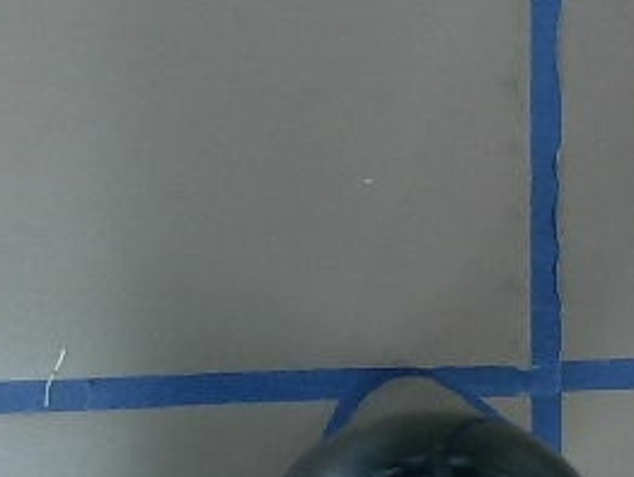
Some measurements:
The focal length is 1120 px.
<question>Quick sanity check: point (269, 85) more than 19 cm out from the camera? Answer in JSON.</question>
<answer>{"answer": true}</answer>
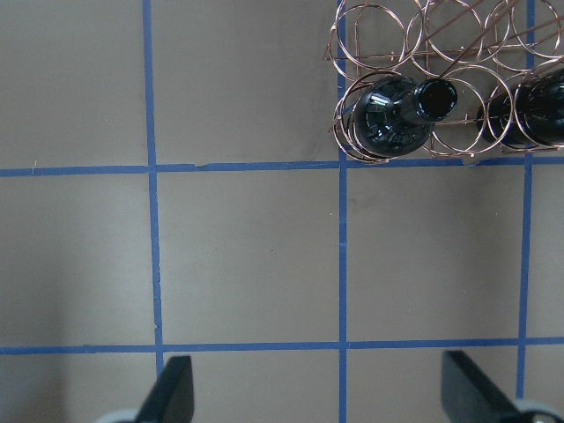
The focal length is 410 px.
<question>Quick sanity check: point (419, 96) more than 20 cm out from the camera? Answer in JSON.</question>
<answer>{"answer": true}</answer>
